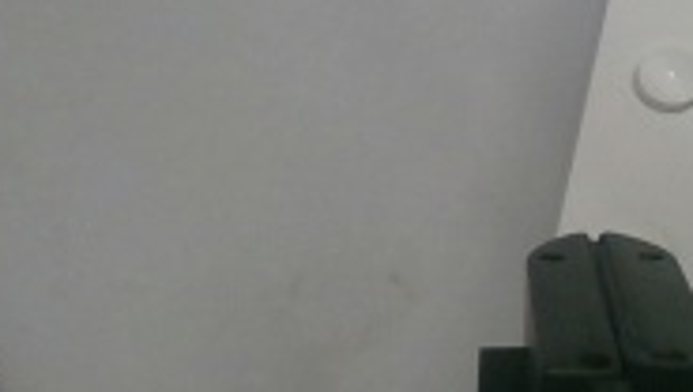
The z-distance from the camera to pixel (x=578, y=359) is 7.6cm.
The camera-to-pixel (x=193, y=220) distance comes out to 20.6cm.
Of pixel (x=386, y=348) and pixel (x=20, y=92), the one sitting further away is pixel (x=20, y=92).
